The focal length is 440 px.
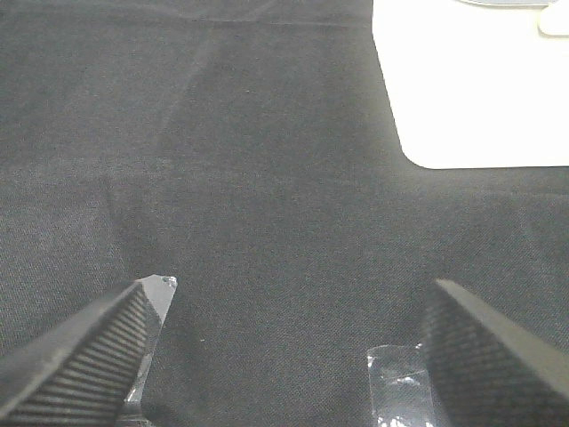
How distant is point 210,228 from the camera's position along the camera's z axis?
43.8 cm

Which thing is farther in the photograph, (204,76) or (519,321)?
(204,76)

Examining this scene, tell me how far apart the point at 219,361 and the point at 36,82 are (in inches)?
18.48

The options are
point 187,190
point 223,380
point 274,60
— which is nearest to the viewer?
point 223,380

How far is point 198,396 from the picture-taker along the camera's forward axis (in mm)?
339

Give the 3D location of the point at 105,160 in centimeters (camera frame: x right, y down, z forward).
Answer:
(-20.1, -4.2, 50.3)

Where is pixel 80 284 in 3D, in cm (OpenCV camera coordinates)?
(-18.4, 7.7, 40.3)

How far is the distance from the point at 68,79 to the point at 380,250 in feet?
1.54

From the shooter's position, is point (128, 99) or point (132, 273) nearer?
point (132, 273)

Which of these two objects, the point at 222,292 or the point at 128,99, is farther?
the point at 128,99

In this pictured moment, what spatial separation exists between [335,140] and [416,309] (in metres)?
0.21

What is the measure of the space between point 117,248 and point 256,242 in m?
0.13

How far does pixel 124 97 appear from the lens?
1.884ft

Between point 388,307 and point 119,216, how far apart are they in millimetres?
274

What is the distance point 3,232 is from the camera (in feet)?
1.45

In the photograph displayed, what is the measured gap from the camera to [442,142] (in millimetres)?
486

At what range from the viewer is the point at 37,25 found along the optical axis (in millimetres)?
696

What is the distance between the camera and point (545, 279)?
1.279ft

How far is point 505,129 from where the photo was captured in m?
0.47

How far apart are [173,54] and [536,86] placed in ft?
1.50

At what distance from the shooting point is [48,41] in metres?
0.67

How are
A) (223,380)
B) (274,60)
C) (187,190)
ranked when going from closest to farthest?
(223,380) < (187,190) < (274,60)

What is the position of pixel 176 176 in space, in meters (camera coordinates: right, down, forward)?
(-0.118, -0.024, 0.483)
